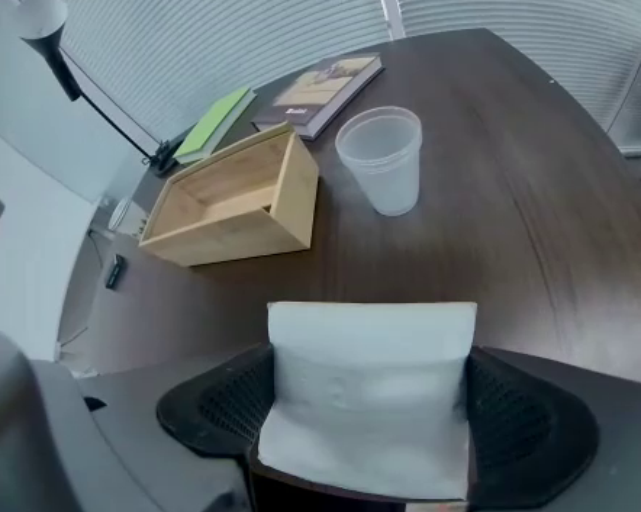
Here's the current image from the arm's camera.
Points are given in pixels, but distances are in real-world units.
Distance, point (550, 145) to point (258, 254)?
376 millimeters
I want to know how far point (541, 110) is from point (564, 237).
203 millimeters
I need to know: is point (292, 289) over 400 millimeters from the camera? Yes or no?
No
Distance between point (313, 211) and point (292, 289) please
94 millimeters
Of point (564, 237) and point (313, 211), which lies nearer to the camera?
Point (564, 237)
